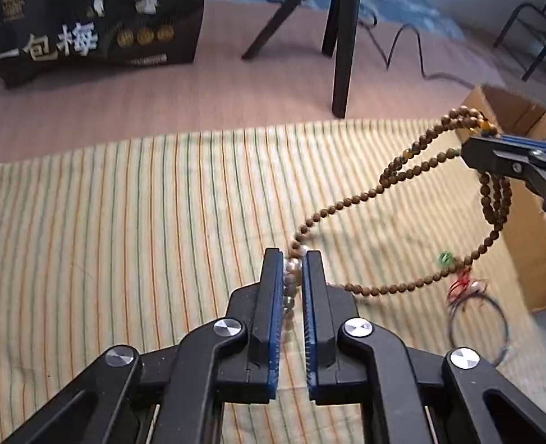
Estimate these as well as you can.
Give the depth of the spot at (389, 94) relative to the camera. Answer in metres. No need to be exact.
~0.39m

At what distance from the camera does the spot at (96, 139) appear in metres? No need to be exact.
~0.26m

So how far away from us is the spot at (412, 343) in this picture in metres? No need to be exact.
~0.23m

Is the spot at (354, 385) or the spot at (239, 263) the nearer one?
the spot at (354, 385)

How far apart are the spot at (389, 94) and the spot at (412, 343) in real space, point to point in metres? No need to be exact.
~0.30m

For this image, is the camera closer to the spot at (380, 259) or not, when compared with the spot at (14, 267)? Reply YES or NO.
NO

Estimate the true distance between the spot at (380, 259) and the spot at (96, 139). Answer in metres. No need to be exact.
~0.25m

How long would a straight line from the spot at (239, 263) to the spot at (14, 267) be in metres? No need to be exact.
~0.16m

